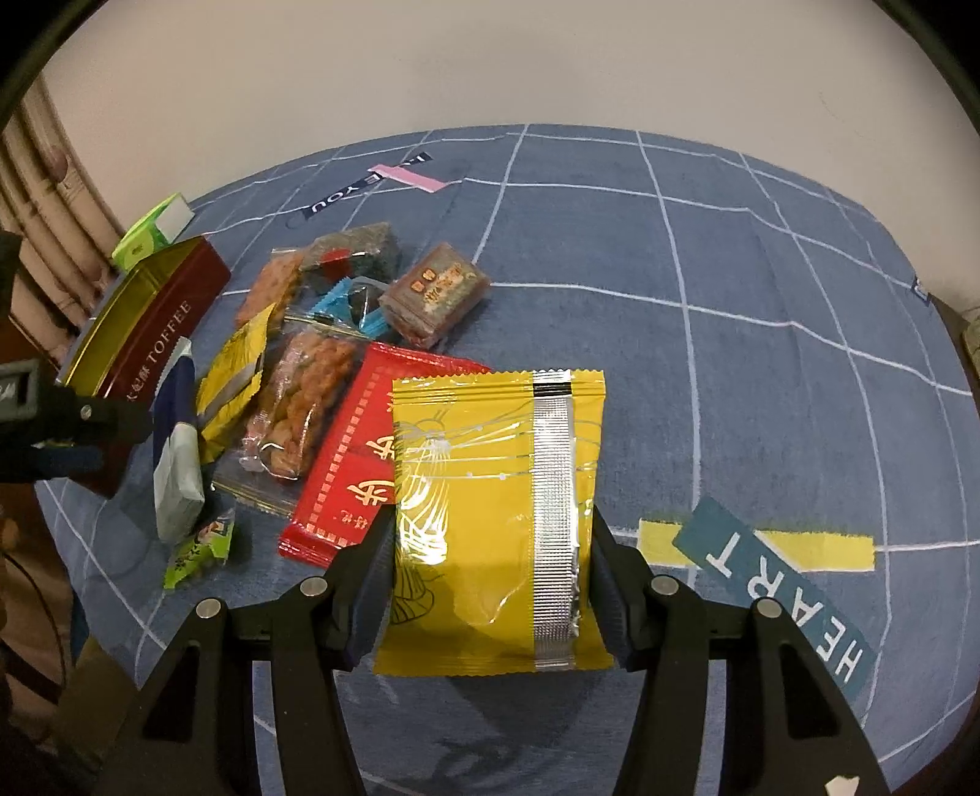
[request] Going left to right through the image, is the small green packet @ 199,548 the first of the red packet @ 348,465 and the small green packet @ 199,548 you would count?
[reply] Yes.
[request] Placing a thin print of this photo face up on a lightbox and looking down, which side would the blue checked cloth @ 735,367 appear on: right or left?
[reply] Right.
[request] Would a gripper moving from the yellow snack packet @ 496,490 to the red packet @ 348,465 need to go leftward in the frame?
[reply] Yes.
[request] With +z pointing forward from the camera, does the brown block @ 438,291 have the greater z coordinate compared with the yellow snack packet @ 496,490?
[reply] Yes.
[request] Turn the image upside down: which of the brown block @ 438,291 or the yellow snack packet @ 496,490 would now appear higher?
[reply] The yellow snack packet.
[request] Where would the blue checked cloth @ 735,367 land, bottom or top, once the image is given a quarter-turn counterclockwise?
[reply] Top.
